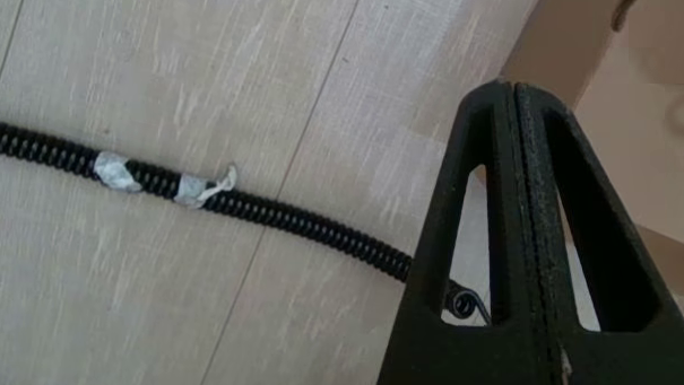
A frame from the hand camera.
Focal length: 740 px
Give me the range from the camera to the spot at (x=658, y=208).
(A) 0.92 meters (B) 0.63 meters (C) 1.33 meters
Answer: (B)
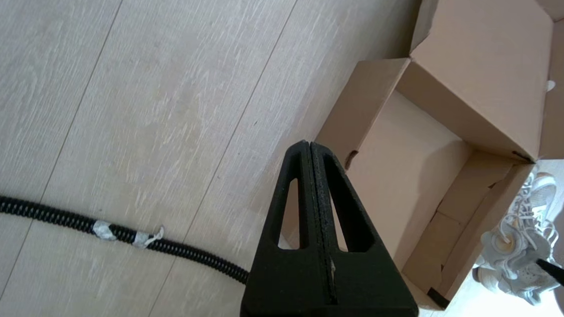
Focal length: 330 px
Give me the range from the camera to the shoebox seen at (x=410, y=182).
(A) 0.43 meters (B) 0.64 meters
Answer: (B)
